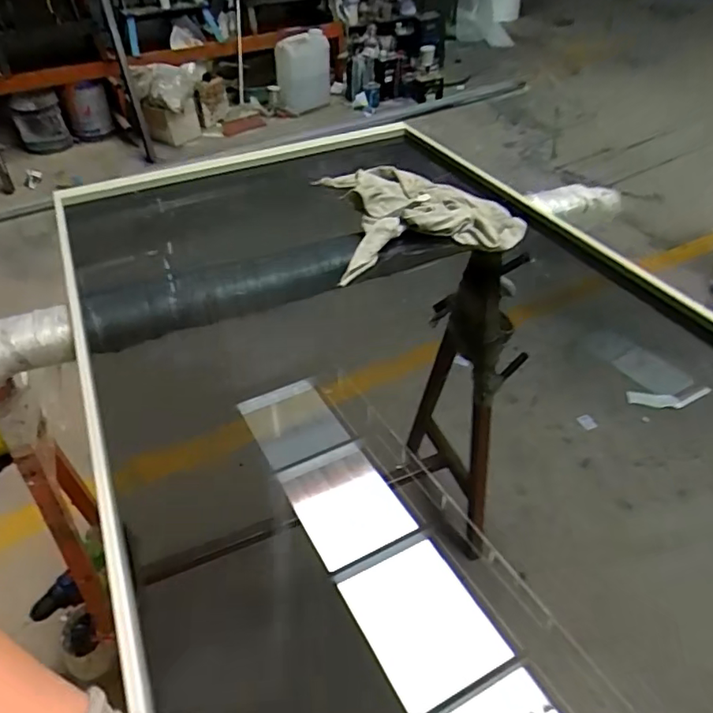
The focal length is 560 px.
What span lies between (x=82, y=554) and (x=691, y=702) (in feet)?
4.206

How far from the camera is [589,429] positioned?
1.765 metres

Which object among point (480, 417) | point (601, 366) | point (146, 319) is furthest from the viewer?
point (601, 366)

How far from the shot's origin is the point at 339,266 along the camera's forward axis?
845 mm

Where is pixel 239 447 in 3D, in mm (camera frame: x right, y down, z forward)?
(-359, 277, 1706)

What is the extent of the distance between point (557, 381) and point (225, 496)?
1.154 m

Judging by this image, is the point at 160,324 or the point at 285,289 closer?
the point at 160,324

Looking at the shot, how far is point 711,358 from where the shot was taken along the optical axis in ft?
6.176

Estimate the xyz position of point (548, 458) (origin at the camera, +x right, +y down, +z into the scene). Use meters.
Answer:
(0.573, 0.304, 1.703)

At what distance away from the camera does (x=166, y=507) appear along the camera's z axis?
1.563 metres

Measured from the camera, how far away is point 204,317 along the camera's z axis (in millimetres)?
819

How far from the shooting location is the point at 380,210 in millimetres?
916

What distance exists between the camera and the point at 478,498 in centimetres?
133.5

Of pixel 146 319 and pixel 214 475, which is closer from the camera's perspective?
pixel 146 319

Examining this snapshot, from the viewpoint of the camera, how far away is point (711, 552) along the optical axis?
57.25 inches

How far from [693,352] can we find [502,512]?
2.887ft

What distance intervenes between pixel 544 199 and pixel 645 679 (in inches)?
43.00

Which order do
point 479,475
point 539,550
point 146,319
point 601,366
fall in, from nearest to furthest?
point 146,319 < point 479,475 < point 539,550 < point 601,366

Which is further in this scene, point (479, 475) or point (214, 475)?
point (214, 475)

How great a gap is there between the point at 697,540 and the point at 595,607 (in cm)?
31.9

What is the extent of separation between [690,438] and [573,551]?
1.743 feet

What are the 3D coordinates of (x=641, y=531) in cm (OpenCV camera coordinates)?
(75.9, 46.4, 153.1)

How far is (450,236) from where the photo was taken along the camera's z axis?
2.856 ft
